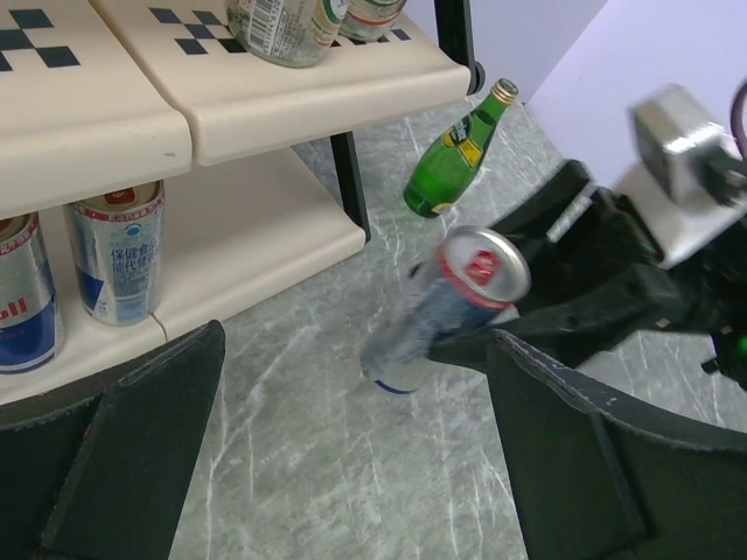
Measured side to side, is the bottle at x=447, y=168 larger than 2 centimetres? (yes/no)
yes
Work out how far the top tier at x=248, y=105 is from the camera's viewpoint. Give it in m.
~0.218 metres
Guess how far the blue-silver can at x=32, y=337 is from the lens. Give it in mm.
~273 millimetres
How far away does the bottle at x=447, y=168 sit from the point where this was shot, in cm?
~53.5 centimetres
